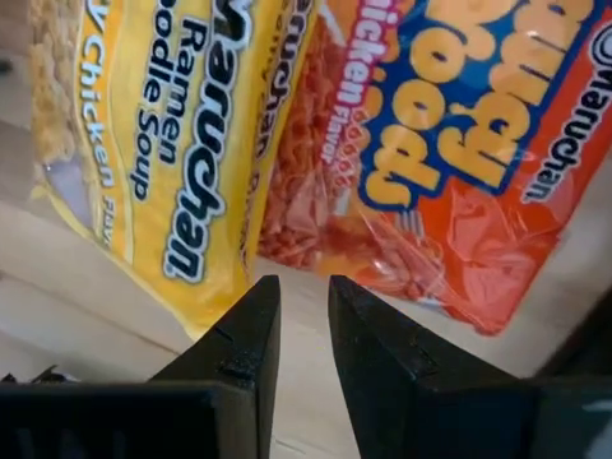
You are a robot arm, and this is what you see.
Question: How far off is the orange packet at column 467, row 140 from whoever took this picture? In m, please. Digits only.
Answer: 0.140

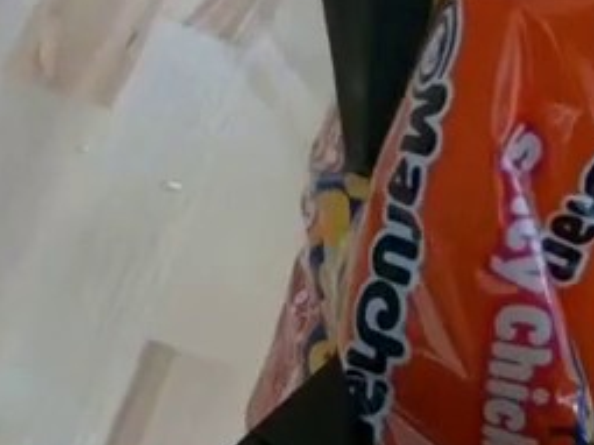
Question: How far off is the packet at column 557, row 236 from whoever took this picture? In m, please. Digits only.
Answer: 0.070

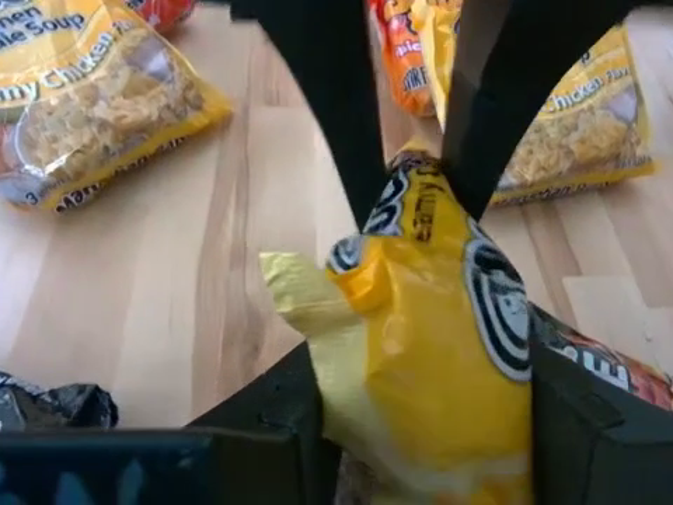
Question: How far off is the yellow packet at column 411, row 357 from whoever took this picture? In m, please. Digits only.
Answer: 0.070

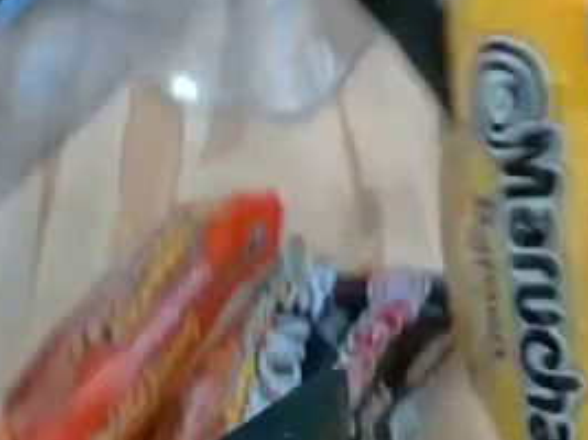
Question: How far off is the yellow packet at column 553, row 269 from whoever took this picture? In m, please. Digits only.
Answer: 0.137

